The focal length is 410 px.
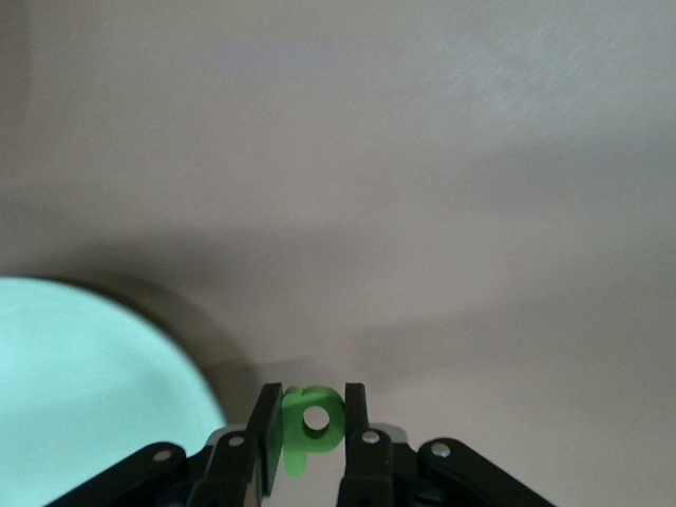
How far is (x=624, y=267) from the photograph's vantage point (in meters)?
0.206

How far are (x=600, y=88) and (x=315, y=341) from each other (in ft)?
0.607

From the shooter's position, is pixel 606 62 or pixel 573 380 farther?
pixel 573 380

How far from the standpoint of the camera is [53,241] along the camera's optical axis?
0.679 feet

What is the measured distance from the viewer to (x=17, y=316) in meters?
0.207

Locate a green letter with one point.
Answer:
(312, 426)

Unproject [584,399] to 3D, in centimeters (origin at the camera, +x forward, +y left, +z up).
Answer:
(22.1, -13.3, -7.9)

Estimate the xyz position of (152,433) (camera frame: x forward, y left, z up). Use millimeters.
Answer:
(222, 103, -98)

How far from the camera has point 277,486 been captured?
23.3cm

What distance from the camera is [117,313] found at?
192 millimetres

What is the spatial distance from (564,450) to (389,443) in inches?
6.66

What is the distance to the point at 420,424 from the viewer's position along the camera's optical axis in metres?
0.225

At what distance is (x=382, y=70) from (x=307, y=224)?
8.1cm

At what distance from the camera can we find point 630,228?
0.664 ft

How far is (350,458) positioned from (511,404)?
0.150 m

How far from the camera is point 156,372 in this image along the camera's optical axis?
21.4cm

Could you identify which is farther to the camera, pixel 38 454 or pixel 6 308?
pixel 38 454

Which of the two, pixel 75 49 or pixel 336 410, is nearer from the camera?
pixel 336 410
